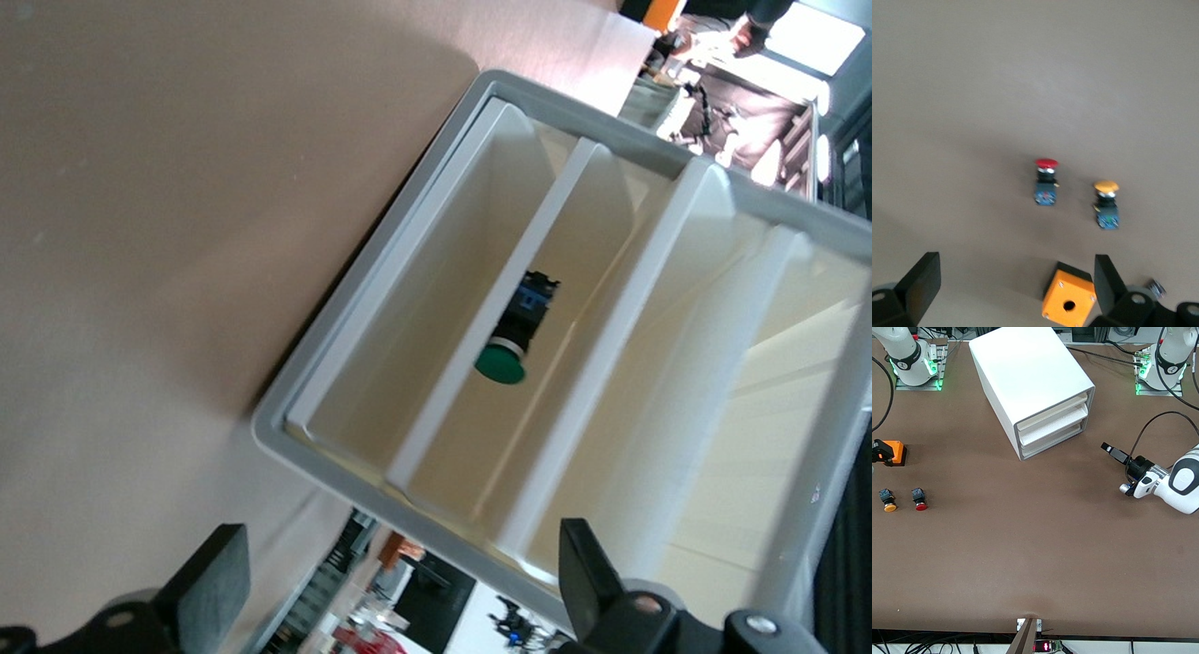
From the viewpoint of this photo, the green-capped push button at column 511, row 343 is 34.8 cm away.
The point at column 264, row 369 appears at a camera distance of 28.6 cm.
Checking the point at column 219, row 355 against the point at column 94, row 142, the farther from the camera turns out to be the point at column 219, row 355.
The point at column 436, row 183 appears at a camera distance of 32.5 cm.
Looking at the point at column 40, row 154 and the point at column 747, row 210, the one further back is the point at column 747, row 210.
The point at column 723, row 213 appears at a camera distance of 32.5 cm.
